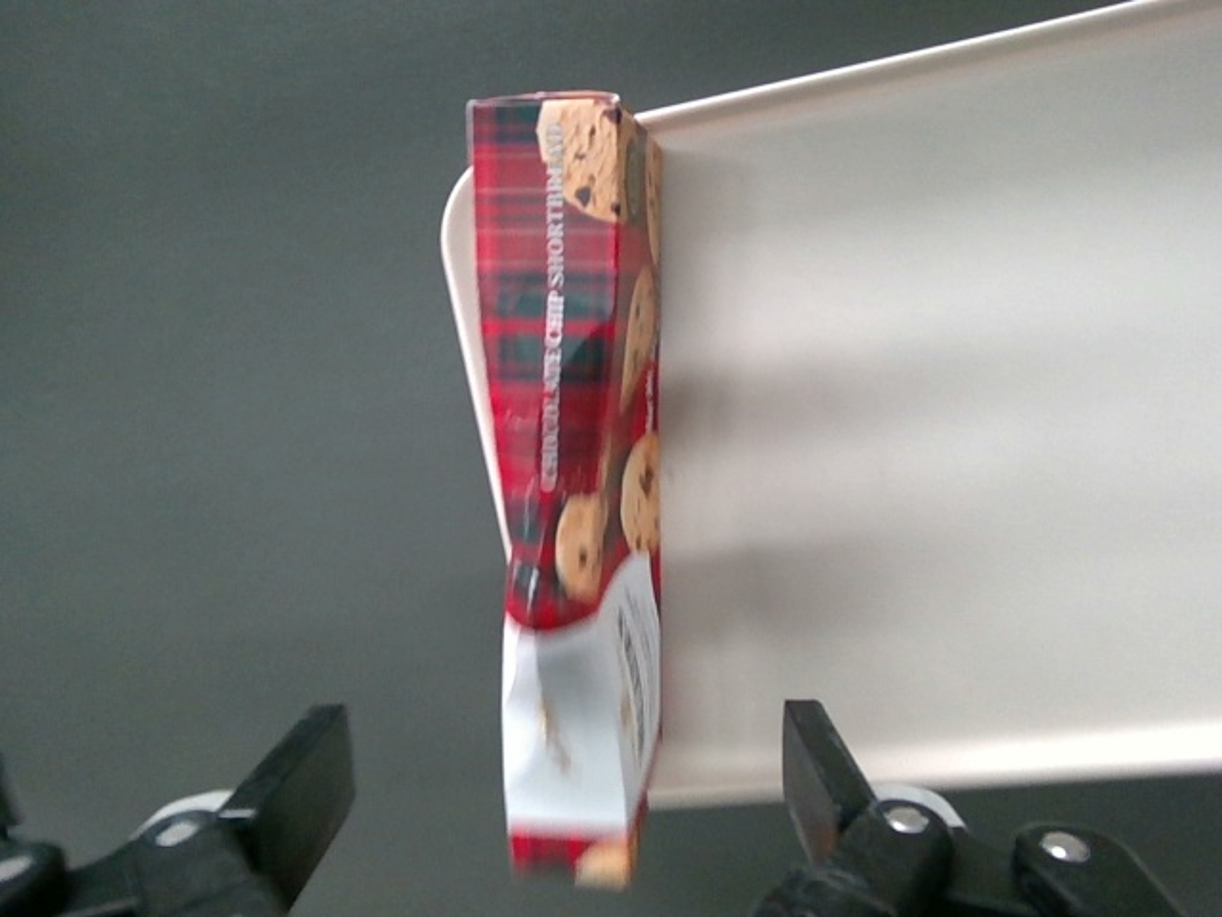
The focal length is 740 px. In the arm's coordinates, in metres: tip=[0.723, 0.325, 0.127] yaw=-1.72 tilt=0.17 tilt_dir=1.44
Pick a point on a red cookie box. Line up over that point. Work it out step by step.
Red cookie box: pixel (568, 363)
Spot straight below the gripper: (582, 663)
Gap right in the picture ≈ -0.002 m
Gap up in the picture ≈ 0.074 m
Picture right, in the arm's axes = (cos(yaw), sin(yaw)) = (cos(-1.72), sin(-1.72)) = (-0.149, -0.989)
Picture up, in the arm's axes = (-sin(yaw), cos(yaw)) = (0.989, -0.149)
Move = gap right × picture right + gap up × picture up = -0.002 × (-0.149, -0.989) + 0.074 × (0.989, -0.149) = (0.073, -0.009) m
Goal = tip + move = (0.723, 0.325) + (0.073, -0.009) = (0.796, 0.316) m
Distance to move = √(0.073² + (-0.009)²) = 0.074 m
Lined up before moving (within 0.02 m)? 0.074 ≥ 0.02, so no
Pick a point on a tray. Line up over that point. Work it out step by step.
Tray: pixel (953, 421)
Spot straight below the gripper: (582, 663)
Gap right in the picture ≈ 0.104 m
Gap up in the picture ≈ 0.053 m
Picture right, in the arm's axes = (cos(yaw), sin(yaw)) = (cos(-1.72), sin(-1.72)) = (-0.149, -0.989)
Picture up, in the arm's axes = (-sin(yaw), cos(yaw)) = (0.989, -0.149)
Move = gap right × picture right + gap up × picture up = 0.104 × (-0.149, -0.989) + 0.053 × (0.989, -0.149) = (0.037, -0.111) m
Goal = tip + move = (0.723, 0.325) + (0.037, -0.111) = (0.760, 0.214) m
Distance to move = √(0.037² + (-0.111)²) = 0.117 m
Lined up before moving (within 0.02 m)? 0.117 ≥ 0.02, so no
